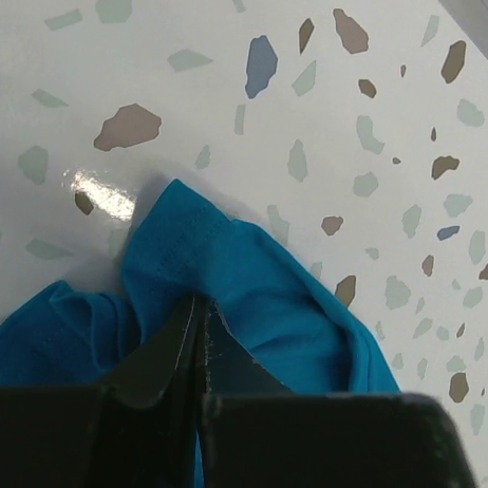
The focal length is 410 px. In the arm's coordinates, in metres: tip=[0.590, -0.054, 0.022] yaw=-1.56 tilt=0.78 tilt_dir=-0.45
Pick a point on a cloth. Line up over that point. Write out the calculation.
Cloth: at (70, 335)
Going straight down, the gripper lands at: (195, 301)
Error right in the image ≈ -0.045 m
Error up in the image ≈ -0.006 m
Image right, in the arm's axes = (cos(yaw), sin(yaw)) = (cos(-1.56), sin(-1.56)) = (0.011, -1.000)
Image up, in the arm's axes = (-sin(yaw), cos(yaw)) = (1.000, 0.011)
Move = error right × image right + error up × image up = -0.045 × (0.011, -1.000) + (-0.006) × (1.000, 0.011) = (-0.006, 0.045) m
Goal = tip + move = (0.590, -0.054) + (-0.006, 0.045) = (0.584, -0.009) m
Distance to move = √((-0.006)² + 0.045²) = 0.045 m
Already lined up (within 0.02 m)? 0.045 ≥ 0.02, so no
